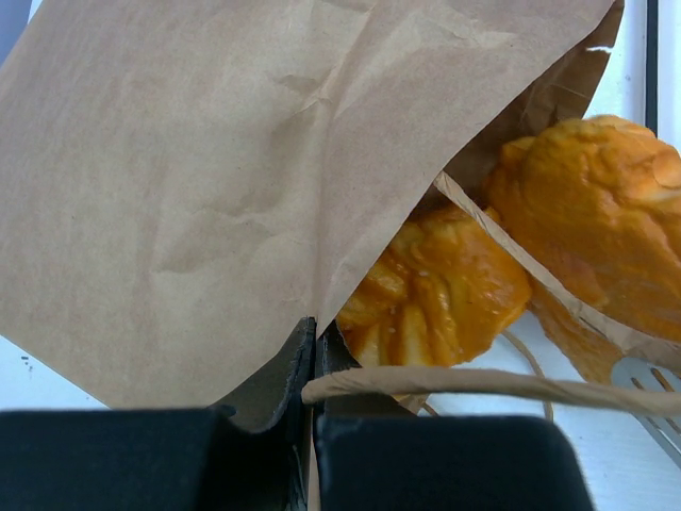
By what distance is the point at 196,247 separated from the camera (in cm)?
27.5

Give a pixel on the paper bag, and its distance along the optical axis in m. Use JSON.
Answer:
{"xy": [193, 192], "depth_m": 0.278}

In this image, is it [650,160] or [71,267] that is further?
[71,267]

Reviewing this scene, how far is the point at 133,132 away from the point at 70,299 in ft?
0.412

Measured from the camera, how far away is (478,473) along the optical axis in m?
0.031

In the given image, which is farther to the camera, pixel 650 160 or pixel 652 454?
pixel 652 454

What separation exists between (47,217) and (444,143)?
291 mm

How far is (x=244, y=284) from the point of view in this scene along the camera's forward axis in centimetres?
26.6

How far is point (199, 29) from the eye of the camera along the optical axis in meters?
0.273

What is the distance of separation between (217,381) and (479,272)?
17.7 centimetres

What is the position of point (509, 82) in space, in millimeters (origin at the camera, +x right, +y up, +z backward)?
(55, 60, -141)

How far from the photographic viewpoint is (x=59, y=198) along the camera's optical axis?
0.968 ft

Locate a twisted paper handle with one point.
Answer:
[479,381]

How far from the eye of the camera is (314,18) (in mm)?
249

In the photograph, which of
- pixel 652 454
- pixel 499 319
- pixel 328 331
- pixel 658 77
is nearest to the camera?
pixel 328 331

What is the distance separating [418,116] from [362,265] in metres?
0.061

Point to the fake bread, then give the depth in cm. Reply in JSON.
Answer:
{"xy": [436, 293], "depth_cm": 17.8}

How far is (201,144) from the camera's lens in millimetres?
277

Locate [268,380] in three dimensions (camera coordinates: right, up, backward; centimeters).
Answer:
(-1.8, -2.7, -9.2)

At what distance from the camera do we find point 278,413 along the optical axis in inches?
2.89
